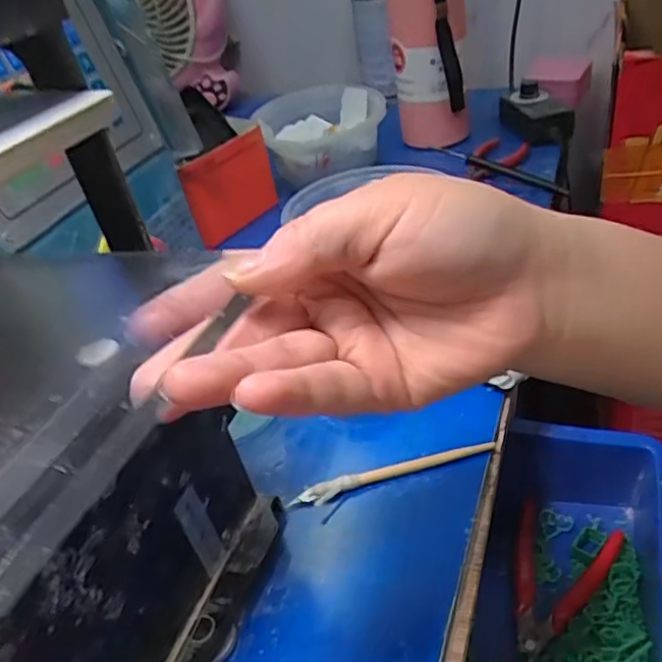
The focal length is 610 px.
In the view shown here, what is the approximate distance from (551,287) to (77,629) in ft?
0.64

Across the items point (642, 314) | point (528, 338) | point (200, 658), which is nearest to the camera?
point (528, 338)

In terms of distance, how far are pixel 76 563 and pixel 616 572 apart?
0.35 metres

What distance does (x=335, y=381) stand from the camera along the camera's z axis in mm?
189

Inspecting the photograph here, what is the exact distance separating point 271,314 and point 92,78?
0.31m

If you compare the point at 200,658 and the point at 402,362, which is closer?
the point at 402,362

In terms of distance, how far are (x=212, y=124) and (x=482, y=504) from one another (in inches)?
18.76

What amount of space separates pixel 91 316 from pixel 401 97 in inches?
21.19

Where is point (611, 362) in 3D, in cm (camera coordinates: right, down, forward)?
(10.7, 1.2, 22.2)

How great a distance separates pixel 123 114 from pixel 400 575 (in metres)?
0.36

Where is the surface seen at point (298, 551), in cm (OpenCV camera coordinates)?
(-1.6, 11.5, 30.9)

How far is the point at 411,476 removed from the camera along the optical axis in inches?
13.06

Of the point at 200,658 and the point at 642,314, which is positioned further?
the point at 200,658

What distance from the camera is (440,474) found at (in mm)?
330

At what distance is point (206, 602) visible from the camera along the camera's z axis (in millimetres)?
277

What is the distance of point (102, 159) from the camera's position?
220 mm

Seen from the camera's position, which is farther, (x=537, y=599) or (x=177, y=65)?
(x=177, y=65)

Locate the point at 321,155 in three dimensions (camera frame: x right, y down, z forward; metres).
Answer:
(-0.005, -0.162, 0.618)

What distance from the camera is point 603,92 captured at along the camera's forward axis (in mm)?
838

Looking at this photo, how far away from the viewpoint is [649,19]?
28.51 inches

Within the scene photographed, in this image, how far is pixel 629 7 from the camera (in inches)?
27.44

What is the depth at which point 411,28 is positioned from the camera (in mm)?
634

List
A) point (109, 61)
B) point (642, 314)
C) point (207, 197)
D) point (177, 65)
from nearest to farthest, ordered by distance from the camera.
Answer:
point (642, 314) → point (109, 61) → point (207, 197) → point (177, 65)
